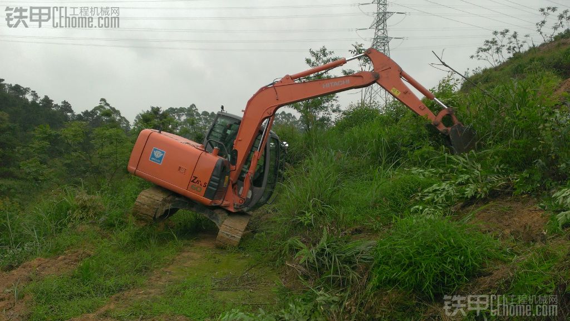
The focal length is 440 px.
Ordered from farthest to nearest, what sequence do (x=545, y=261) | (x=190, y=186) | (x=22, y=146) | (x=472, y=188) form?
(x=22, y=146), (x=190, y=186), (x=472, y=188), (x=545, y=261)

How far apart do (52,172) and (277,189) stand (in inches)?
258

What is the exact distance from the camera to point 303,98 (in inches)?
272

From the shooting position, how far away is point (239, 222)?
6953mm

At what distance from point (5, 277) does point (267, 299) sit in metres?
3.37

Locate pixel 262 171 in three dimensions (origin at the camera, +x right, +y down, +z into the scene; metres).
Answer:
(-0.39, 0.19, 7.61)

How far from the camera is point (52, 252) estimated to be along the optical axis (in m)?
6.49

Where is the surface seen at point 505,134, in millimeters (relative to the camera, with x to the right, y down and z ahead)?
(3192, -370, 6426)

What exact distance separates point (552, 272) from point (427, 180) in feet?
9.55

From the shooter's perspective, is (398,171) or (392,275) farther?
(398,171)

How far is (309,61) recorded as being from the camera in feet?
43.4

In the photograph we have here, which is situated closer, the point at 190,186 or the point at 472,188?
the point at 472,188

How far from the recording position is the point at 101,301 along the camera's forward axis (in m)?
4.88

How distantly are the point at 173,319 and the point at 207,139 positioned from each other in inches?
139

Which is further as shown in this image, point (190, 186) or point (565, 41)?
point (565, 41)

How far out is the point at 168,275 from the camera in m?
5.76

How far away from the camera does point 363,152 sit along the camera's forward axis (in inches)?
347

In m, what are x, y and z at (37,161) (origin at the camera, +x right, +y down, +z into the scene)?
(-6.24, 0.03, 11.19)

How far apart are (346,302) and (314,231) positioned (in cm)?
146

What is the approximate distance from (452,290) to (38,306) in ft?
13.8

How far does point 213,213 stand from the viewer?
23.2 feet

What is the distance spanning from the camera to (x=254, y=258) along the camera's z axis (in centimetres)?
621

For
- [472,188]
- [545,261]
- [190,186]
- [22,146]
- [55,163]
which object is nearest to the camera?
[545,261]
